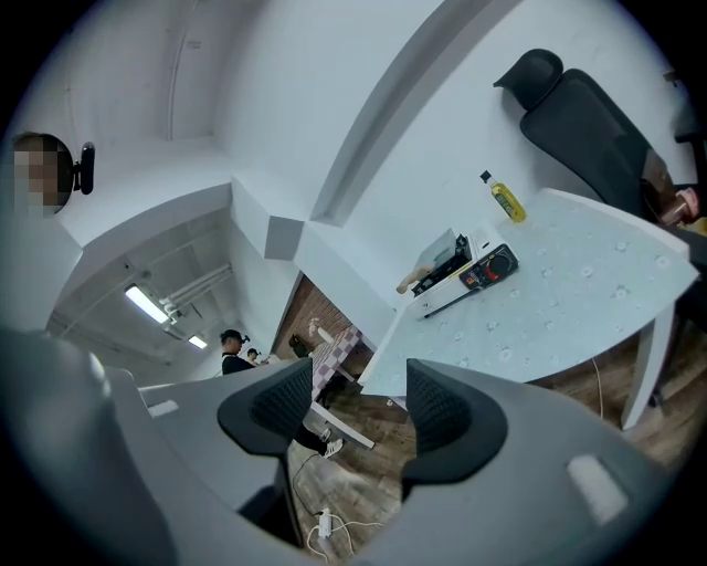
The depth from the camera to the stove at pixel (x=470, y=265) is 350mm.
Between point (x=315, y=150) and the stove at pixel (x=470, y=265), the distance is 817mm.
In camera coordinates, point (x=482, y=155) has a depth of 460mm.
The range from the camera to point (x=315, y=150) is 678mm.
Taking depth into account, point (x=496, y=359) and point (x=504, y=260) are 217mm apart.
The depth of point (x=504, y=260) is 292mm.
